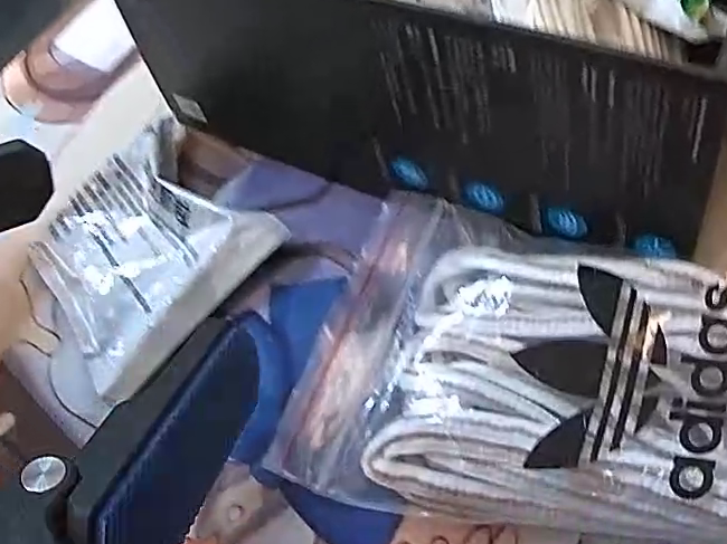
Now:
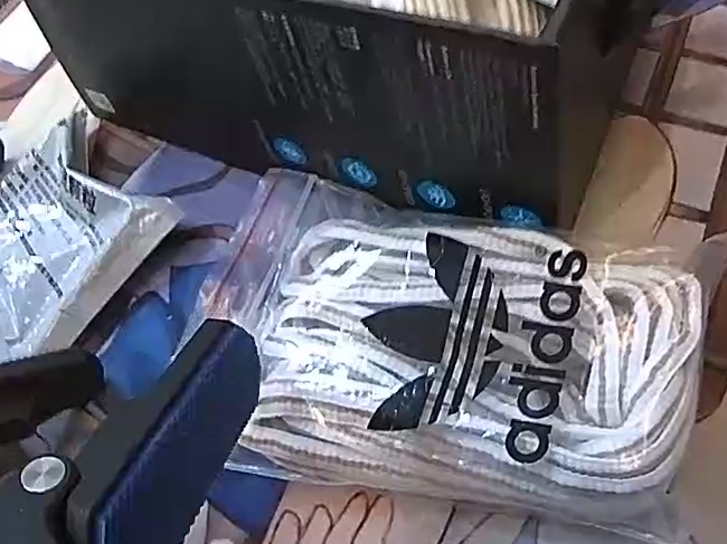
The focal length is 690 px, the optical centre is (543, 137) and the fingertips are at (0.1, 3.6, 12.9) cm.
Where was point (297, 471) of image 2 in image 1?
[433, 508]
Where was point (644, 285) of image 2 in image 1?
out of view
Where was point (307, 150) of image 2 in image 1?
[428, 171]
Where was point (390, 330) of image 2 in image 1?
[542, 364]
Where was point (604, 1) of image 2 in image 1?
out of view
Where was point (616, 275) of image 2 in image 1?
out of view
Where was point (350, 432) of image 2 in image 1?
[500, 469]
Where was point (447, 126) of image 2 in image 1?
[597, 154]
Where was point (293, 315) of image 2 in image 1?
[433, 347]
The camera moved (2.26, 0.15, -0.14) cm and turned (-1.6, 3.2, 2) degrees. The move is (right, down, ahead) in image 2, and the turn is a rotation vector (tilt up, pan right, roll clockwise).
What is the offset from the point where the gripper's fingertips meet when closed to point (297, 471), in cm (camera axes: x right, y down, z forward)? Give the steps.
Same point in image 1: (433, 508)
Lens distortion: too large to triangulate
Estimated depth ≈ 13.3 cm
Right of the camera ≈ -5.5 cm
Down from the camera ≈ 7.4 cm
Offset = (right, down, depth) - fingertips = (-5.5, 7.4, 13.3) - (0.1, 3.6, 12.9) = (-5.6, 3.8, 0.4) cm
Is that point where the fingertips would close? no
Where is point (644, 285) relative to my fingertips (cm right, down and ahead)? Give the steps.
Same point in image 1: out of view, so can't triangulate
Estimated depth ≈ 13.7 cm
Right of the camera = (x - centre x) × depth / focal length = (644 - 543) × 13.7 / 690 = 2.0 cm
Down from the camera = (y - centre y) × depth / focal length = (285 - 137) × 13.7 / 690 = 2.9 cm
Offset = (right, down, depth) - fingertips = (2.0, 2.9, 13.7) - (0.1, 3.6, 12.9) = (1.9, -0.7, 0.8) cm
Is that point where the fingertips would close? maybe
